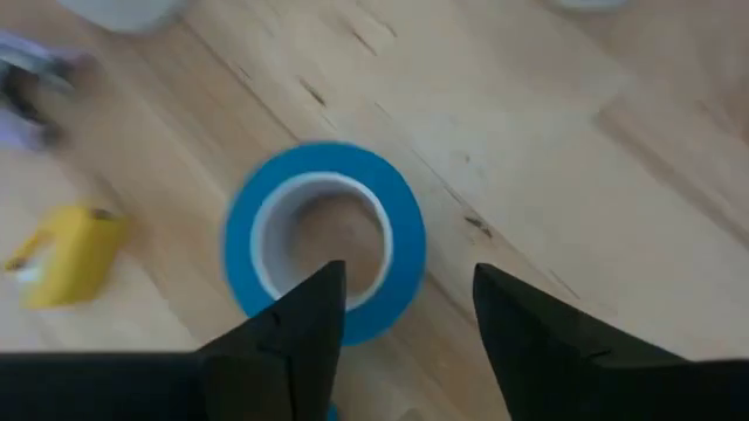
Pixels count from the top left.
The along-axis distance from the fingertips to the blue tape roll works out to 0.017 meters.
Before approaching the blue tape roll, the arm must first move 0.022 meters left and 0.030 meters up.
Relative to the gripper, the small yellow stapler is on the left.
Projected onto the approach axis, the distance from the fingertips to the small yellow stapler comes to 0.025 meters.
